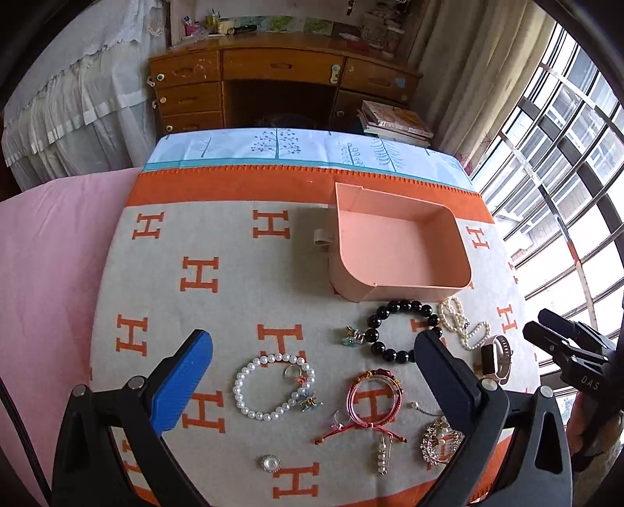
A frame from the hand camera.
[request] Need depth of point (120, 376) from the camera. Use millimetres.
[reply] Approx. 180 mm.
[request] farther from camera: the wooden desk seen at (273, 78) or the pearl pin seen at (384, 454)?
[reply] The wooden desk.
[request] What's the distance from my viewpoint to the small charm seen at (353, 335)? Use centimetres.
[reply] Approx. 23.5 cm.
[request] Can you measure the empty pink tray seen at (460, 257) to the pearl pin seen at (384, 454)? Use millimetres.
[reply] Approx. 254 mm.
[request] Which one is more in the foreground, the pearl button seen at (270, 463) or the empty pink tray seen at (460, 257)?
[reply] The pearl button.
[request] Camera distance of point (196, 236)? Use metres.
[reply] Approx. 0.272 m.
